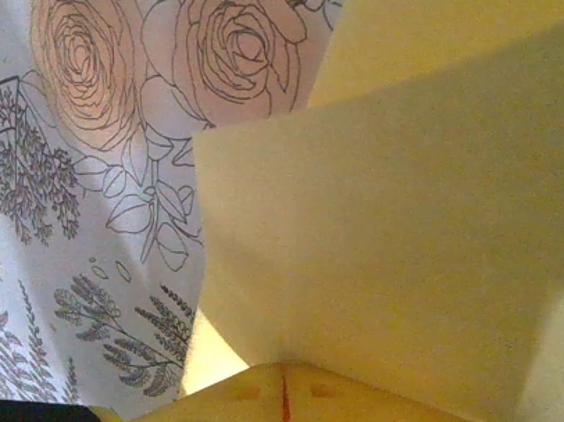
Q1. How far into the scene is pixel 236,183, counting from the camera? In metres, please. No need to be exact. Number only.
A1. 0.09

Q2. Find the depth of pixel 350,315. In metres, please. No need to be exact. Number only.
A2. 0.08

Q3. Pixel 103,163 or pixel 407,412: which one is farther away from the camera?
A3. pixel 103,163

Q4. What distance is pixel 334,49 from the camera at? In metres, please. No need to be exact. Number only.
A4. 0.07

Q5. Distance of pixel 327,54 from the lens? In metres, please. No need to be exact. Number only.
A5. 0.07

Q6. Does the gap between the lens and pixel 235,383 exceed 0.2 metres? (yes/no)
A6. No.

